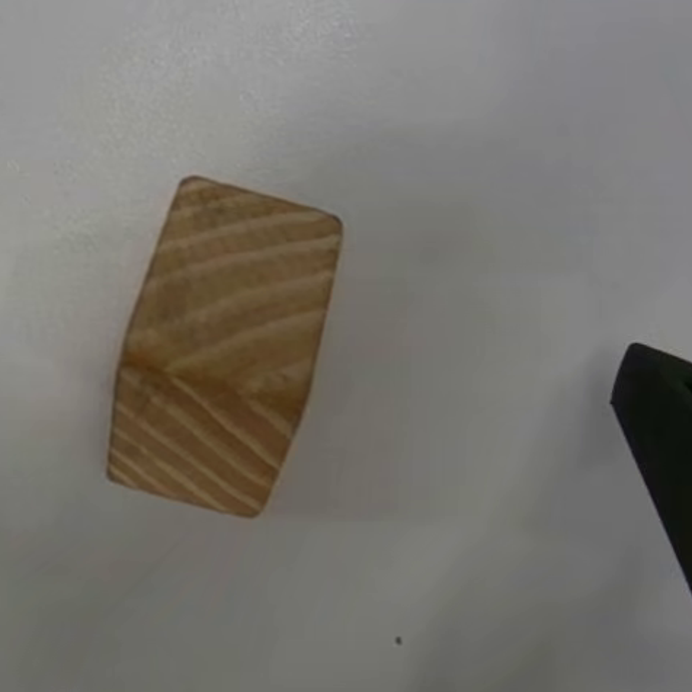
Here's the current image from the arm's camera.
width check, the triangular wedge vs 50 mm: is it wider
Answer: Nope.
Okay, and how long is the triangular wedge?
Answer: 47 mm.
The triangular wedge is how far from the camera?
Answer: 120 mm.
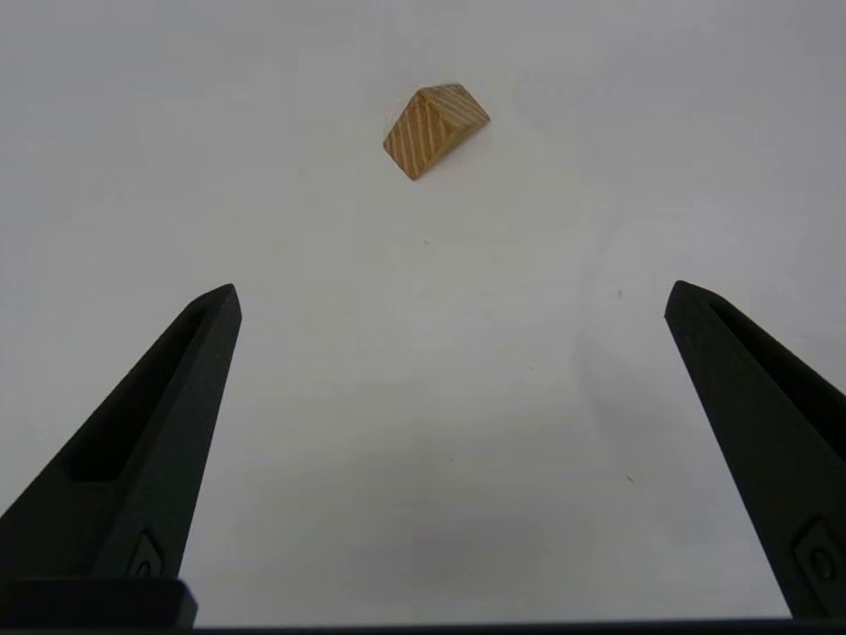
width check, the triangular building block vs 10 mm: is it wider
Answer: Yep.
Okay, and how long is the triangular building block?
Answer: 47 mm.
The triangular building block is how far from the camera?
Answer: 249 mm.
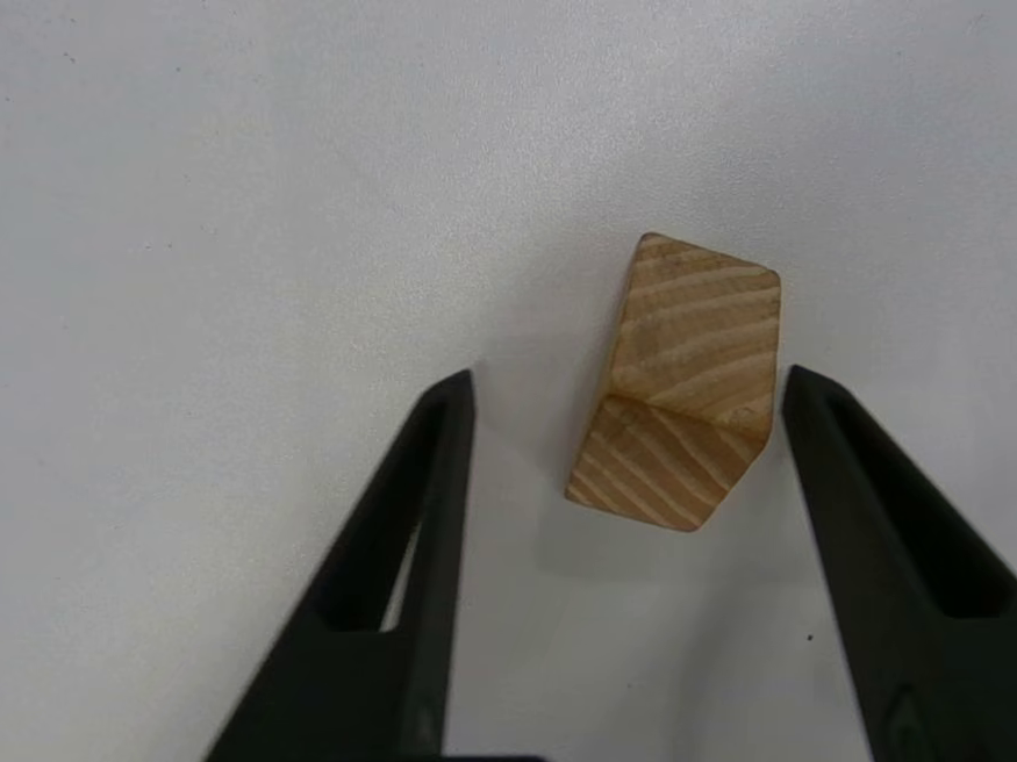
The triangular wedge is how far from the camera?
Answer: 107 mm.
